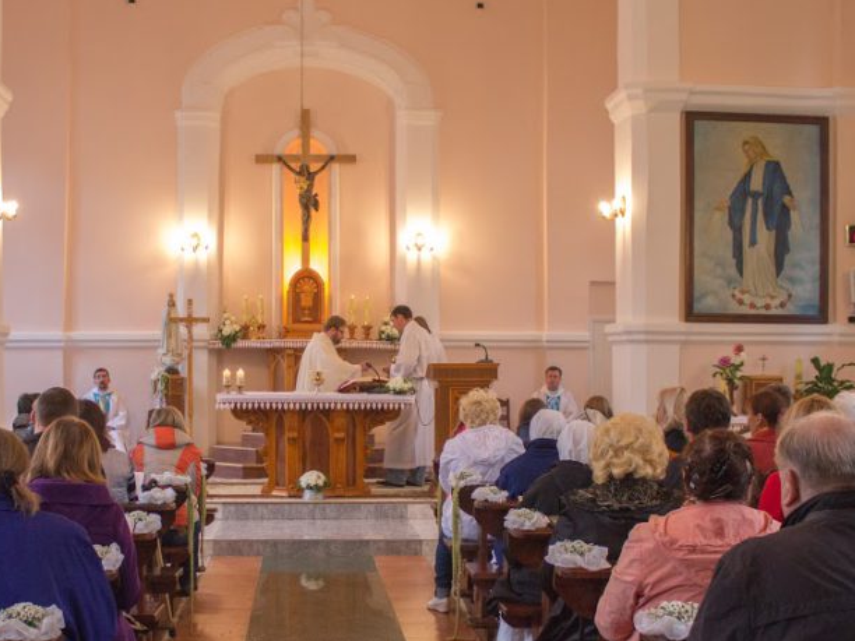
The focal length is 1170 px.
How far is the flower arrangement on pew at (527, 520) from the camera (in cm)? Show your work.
Opposite edges: (504, 520), (550, 520)
True size ≈ 20.9 cm
Size in the image = 550 − 504 = 46 px
Distance = focal length × true size ÷ size in the image = 1170 × 20.9 ÷ 46 = 531.6 cm
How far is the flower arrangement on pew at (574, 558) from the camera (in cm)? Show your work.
Opposite edges: (544, 557), (611, 564)
True size ≈ 23.5 cm
Size in the image = √((611 − 544)² + (564 − 557)²) = 67 px
Distance = focal length × true size ÷ size in the image = 1170 × 23.5 ÷ 67 = 410.4 cm
